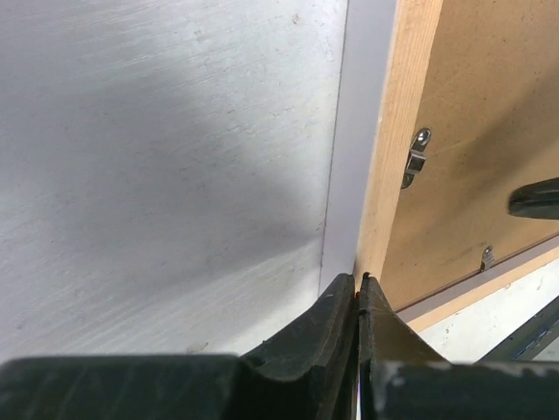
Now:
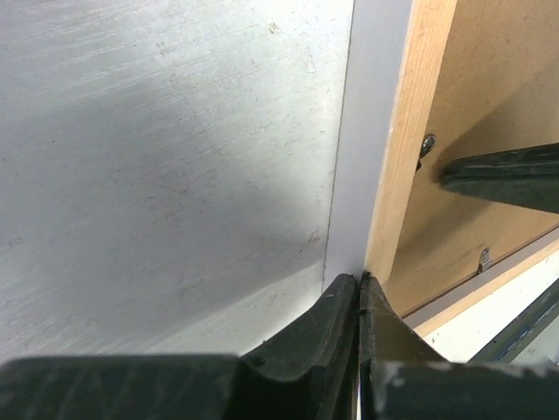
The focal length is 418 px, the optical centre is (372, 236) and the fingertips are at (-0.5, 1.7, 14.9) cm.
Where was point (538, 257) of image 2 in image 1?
[547, 258]
